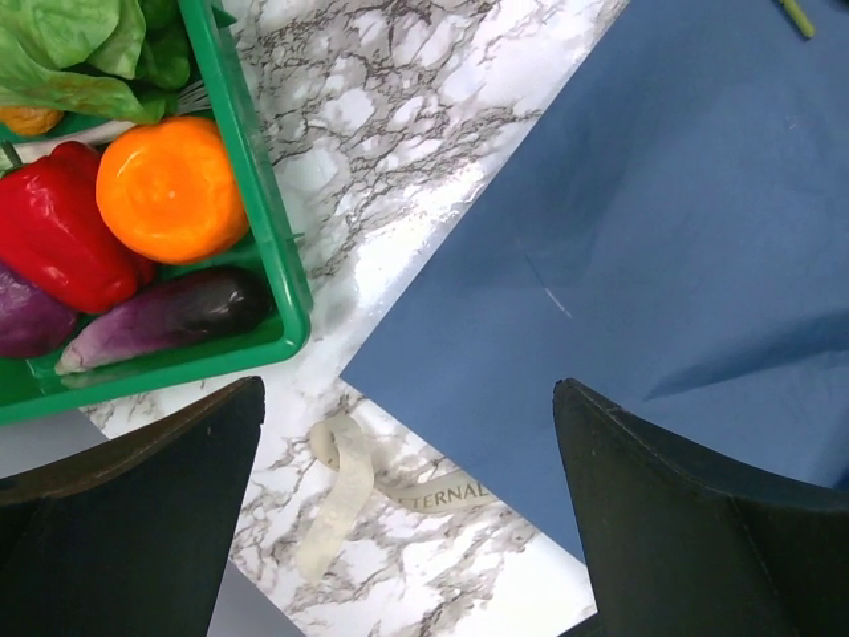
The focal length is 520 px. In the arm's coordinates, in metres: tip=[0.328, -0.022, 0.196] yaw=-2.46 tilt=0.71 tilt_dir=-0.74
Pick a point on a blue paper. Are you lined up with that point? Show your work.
Blue paper: at (653, 255)
Going straight down, the gripper lands at: (455, 305)
Error right in the picture ~ 0.116 m
Error up in the picture ~ 0.031 m
Picture right, in the arm's axes = (cos(yaw), sin(yaw)) = (cos(-2.46), sin(-2.46)) = (-0.777, -0.630)
Picture up, in the arm's axes = (-sin(yaw), cos(yaw)) = (0.630, -0.777)
Move = error right * picture right + error up * picture up = 0.116 * (-0.777, -0.630) + 0.031 * (0.630, -0.777) = (-0.071, -0.097) m
New position = tip + move = (0.328, -0.022) + (-0.071, -0.097) = (0.257, -0.119) m
Length of the move = sqrt((-0.071)**2 + (-0.097)**2) = 0.120 m
Lined up (within 0.02 m)? 0.120 >= 0.02, so no
